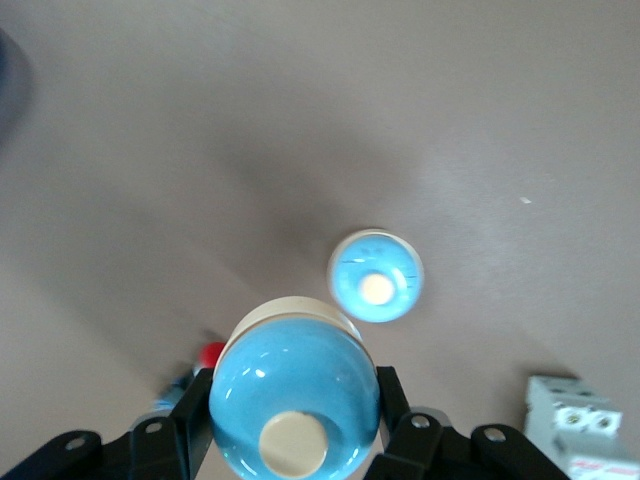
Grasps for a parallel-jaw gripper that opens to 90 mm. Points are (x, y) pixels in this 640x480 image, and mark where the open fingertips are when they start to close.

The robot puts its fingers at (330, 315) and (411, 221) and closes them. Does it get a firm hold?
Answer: Yes

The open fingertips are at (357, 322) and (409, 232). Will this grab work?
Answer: Yes

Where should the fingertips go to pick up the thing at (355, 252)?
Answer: [[318, 271], [433, 274]]

